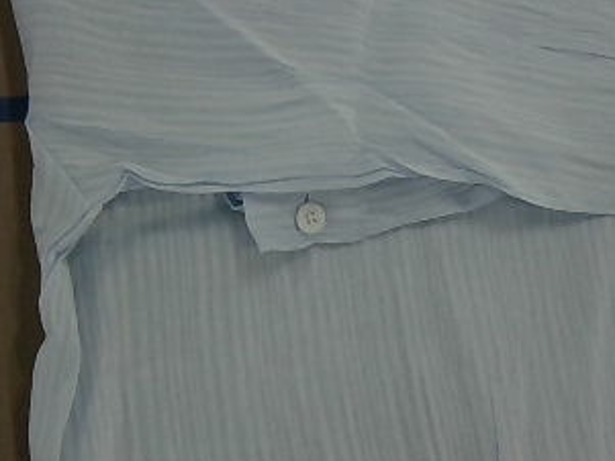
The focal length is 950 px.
Would you say the crossed sleeves at (491, 86) sits under 0.2 m away from the camera? Reply YES or NO. Answer: NO
Would you say the surface at (276, 156) sits under 0.8 m away from the camera? Reply YES or NO. Answer: YES
Would you say the surface at (225, 143) sits under 0.9 m away from the camera? Reply YES or NO. Answer: YES
Would you say the surface at (150, 419) sits under 0.59 m away from the camera? Reply YES or NO. Answer: YES
Would you say the surface at (105, 404) sits under 0.2 m away from the camera? Reply YES or NO. Answer: NO
Would you say the surface at (483, 74) sits under 0.2 m away from the camera? Reply YES or NO. Answer: NO
